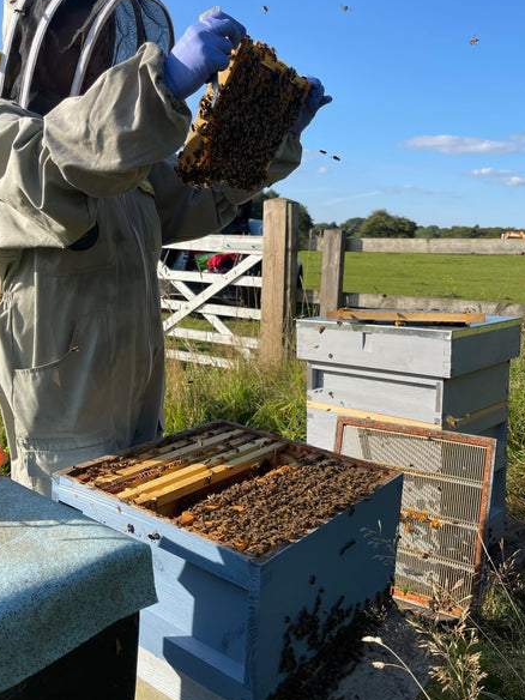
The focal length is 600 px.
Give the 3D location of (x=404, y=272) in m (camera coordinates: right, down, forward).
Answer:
(7.10, -3.88, 30.28)

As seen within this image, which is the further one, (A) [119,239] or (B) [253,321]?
(B) [253,321]

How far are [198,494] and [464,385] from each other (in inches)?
61.9

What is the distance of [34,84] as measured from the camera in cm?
213

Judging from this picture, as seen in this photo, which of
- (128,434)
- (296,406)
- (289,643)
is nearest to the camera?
(289,643)

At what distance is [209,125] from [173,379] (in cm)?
343

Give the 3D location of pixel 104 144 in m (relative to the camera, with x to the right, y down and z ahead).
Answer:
(-0.45, -0.58, 1.68)

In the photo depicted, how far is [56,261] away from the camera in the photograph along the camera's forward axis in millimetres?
2124

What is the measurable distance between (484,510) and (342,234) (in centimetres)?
358

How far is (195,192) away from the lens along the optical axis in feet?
8.84

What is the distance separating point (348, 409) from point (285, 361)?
8.64 feet

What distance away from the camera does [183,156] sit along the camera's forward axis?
228cm

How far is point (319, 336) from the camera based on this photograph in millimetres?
3098

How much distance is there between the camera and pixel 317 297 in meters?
6.22

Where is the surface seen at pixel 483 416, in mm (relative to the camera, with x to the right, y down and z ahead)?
(1135, 341, 3137)

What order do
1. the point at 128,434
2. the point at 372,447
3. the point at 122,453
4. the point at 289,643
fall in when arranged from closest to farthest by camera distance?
1. the point at 289,643
2. the point at 122,453
3. the point at 128,434
4. the point at 372,447

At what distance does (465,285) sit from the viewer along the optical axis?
23.2 meters

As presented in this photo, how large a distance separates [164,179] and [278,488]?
5.05ft

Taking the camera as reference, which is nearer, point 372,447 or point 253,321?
point 372,447

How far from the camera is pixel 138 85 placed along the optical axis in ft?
5.60

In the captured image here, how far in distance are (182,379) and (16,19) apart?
139 inches

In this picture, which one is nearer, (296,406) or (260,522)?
(260,522)

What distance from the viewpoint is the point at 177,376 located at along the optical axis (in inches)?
212
